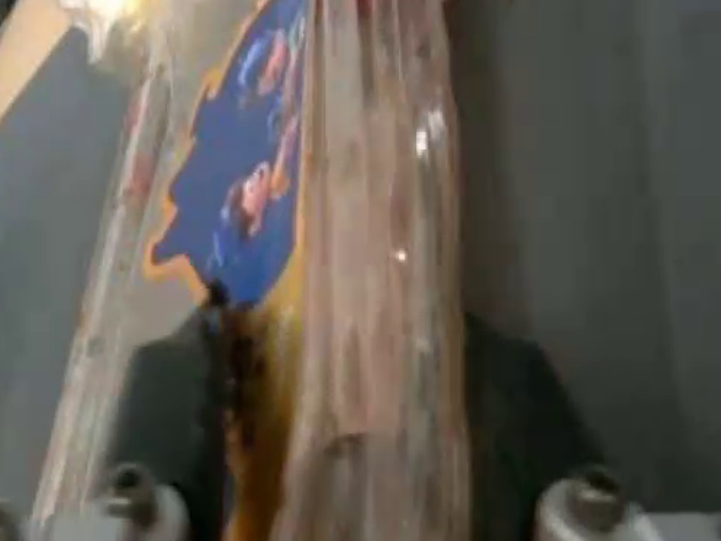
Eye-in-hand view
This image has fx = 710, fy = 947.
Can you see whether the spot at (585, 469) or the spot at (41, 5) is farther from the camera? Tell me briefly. The spot at (41, 5) lies farther out.
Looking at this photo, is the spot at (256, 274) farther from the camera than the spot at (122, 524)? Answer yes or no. yes
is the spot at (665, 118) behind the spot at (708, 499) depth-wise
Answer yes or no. yes
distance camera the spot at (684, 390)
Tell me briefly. I'd estimate 110 mm.
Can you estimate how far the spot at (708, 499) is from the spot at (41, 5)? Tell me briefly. roughly 638 mm
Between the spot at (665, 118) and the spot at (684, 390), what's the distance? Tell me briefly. I'd say 40 mm.
